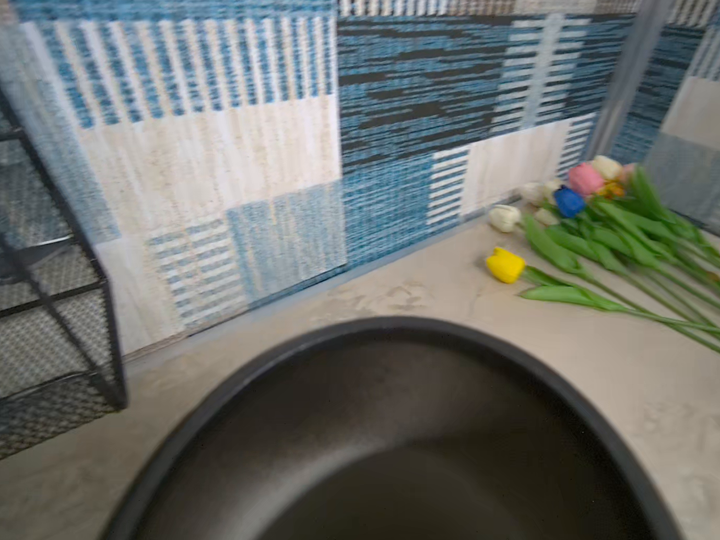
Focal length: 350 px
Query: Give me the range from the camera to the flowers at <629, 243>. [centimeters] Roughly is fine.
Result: The range from the camera to the flowers at <629, 243> is 43 cm.
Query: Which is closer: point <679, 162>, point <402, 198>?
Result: Weighing point <679, 162> against point <402, 198> for camera distance, the nearer is point <402, 198>.
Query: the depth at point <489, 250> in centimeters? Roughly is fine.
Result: Point <489, 250> appears at a camera distance of 48 cm.
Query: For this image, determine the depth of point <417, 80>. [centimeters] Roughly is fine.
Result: In camera coordinates, point <417, 80> has a depth of 39 cm.
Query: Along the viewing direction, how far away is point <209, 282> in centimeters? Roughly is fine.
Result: The distance from the camera to point <209, 282> is 38 cm.
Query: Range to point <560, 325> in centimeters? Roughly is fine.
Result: Measured from the camera, point <560, 325> is 37 cm away.
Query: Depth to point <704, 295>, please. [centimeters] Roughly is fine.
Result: Along the camera's viewing axis, point <704, 295> is 40 cm out.
